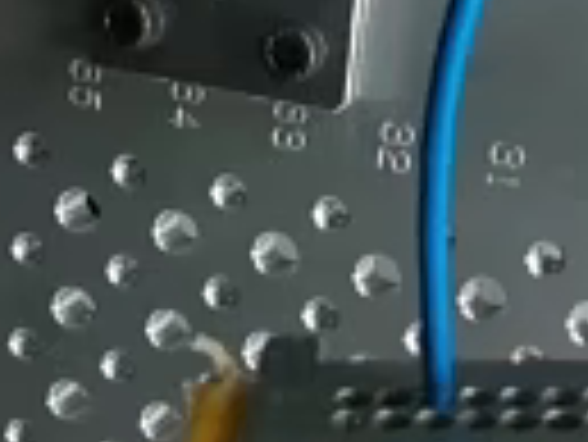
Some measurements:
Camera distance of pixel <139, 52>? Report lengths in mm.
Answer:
247 millimeters
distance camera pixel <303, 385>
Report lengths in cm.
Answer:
11.7 centimeters
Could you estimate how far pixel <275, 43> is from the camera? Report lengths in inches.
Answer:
9.3 inches
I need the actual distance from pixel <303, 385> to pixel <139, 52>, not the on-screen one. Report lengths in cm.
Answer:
14.0 centimeters
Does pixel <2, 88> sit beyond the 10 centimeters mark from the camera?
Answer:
yes
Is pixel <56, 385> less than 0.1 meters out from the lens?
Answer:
no
